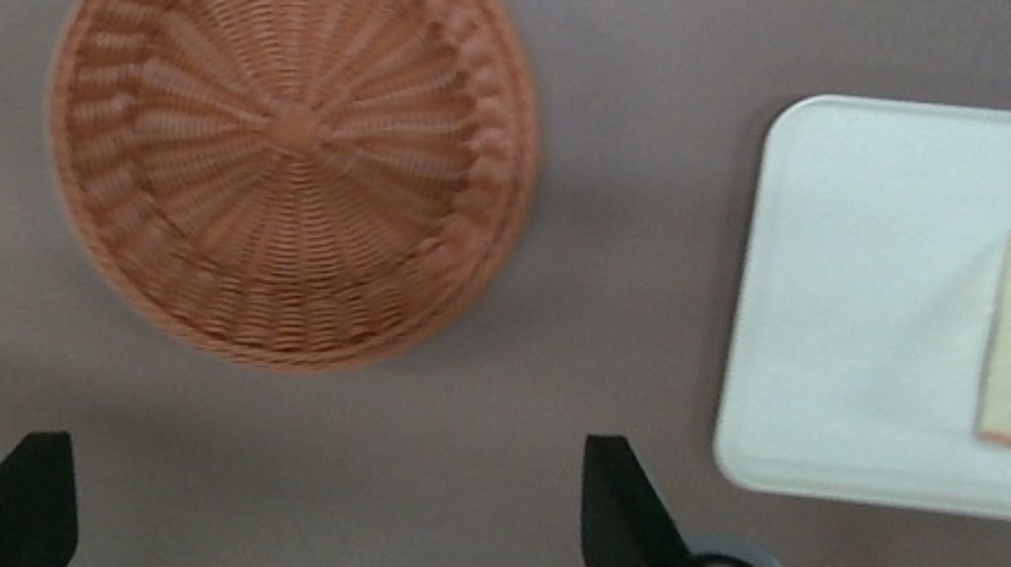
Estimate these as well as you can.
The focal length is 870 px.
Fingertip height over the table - 0.41 metres
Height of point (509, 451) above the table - 0.00 metres
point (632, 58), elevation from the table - 0.00 metres
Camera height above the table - 0.56 metres
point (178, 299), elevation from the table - 0.04 metres
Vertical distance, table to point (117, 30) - 0.04 metres
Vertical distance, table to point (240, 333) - 0.04 metres
